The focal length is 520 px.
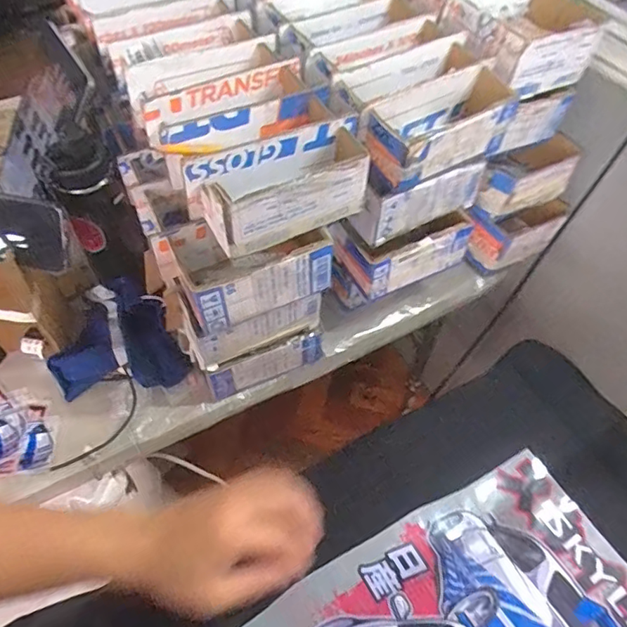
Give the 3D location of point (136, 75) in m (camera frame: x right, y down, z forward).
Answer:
(-0.197, -0.265, 0.579)

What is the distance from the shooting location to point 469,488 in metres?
0.490

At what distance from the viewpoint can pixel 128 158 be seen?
607 mm

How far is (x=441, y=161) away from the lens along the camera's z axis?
564mm

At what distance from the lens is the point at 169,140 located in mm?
515

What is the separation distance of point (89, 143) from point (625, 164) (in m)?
0.686

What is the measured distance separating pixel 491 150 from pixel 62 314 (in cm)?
65.4

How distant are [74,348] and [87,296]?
78 millimetres

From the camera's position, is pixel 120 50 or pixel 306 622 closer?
pixel 306 622

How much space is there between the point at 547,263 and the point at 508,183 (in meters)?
0.155

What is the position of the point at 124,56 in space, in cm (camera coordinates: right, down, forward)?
(-22.6, -30.8, 62.4)

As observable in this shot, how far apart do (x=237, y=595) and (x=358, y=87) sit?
0.515 metres

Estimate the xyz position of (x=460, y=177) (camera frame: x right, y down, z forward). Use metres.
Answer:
(0.174, -0.161, 0.616)

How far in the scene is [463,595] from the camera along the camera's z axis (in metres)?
0.437

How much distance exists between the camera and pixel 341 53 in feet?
2.006

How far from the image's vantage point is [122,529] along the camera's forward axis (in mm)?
392

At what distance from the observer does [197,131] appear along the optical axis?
0.516m

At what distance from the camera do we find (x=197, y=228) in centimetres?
54.6

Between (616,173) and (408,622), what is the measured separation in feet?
2.061

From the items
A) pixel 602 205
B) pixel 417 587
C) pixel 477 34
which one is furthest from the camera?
pixel 602 205

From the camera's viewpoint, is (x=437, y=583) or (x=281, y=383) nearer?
(x=437, y=583)

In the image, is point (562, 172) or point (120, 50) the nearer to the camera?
point (120, 50)

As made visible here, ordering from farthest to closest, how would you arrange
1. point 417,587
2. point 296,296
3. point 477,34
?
point 477,34
point 296,296
point 417,587
